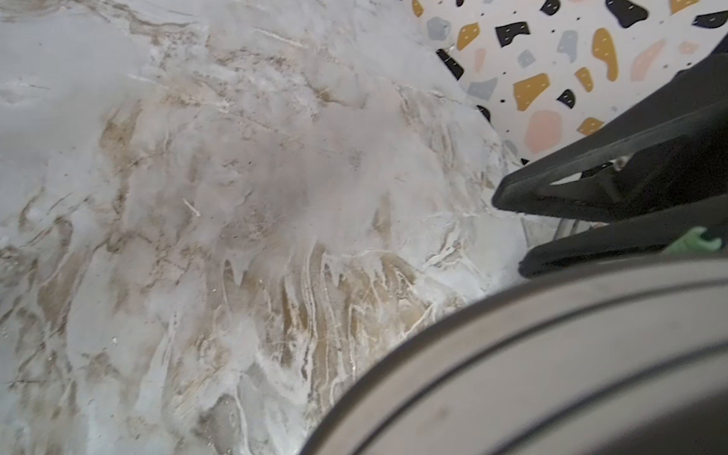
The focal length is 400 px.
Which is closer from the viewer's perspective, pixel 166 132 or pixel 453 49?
pixel 166 132

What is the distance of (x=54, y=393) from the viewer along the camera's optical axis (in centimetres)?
19.4

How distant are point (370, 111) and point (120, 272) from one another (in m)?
0.337

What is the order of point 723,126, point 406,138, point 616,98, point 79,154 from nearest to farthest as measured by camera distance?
point 723,126 < point 79,154 < point 406,138 < point 616,98

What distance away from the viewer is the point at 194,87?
0.343 meters

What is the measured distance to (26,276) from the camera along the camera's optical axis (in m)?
0.207

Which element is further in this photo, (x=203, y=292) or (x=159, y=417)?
(x=203, y=292)

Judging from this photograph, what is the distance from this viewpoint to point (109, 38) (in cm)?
30.8

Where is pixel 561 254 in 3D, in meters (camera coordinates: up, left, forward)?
(-0.009, -0.065, 0.153)

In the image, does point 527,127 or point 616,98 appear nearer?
point 616,98

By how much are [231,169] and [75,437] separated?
0.217 m

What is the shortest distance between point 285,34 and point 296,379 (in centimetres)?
34.8

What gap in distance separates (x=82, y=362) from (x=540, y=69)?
68.9 cm

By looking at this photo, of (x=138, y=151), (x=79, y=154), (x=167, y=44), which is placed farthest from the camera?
(x=167, y=44)

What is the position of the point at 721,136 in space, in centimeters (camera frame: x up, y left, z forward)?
(2.9, -12.2, 17.4)

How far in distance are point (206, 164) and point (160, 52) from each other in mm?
107

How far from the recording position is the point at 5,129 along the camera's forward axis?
230mm

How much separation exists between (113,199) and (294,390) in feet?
0.611

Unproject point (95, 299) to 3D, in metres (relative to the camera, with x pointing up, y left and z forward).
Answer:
(-0.042, 0.171, 0.227)

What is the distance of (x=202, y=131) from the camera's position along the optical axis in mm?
330

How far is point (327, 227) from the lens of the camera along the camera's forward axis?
379 millimetres

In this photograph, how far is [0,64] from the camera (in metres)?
0.244

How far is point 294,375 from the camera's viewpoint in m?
0.297
